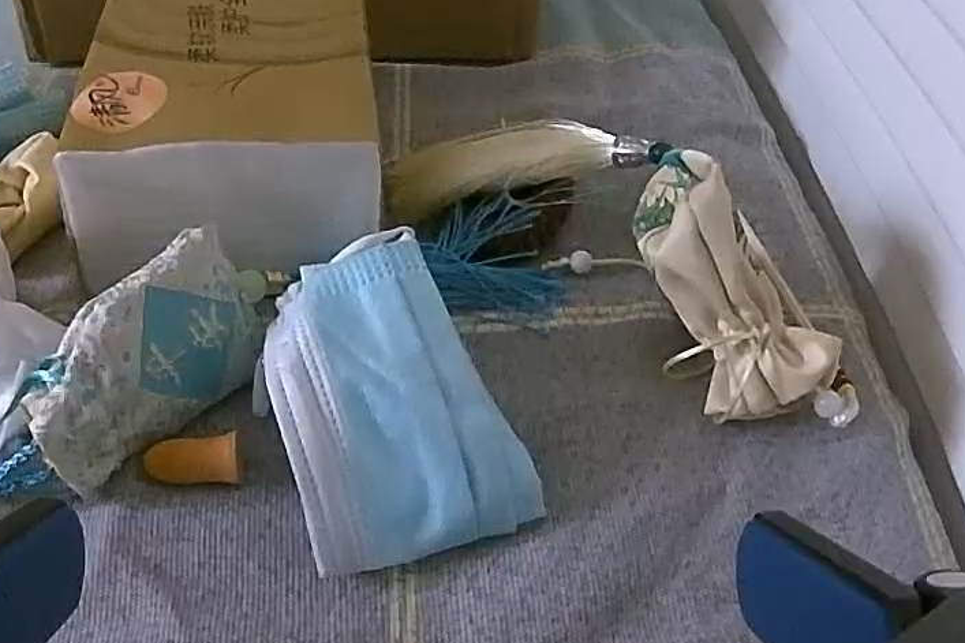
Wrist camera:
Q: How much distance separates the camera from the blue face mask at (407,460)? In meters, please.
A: Somewhere near 0.249 m.
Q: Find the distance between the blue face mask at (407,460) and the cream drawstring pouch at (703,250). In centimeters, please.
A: approx 9.8 cm
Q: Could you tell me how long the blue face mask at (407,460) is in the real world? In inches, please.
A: around 3.4 in
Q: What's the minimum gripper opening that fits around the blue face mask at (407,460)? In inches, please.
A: I'd estimate 2.0 in.
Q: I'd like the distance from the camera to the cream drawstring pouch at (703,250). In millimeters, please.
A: Approximately 268 mm.
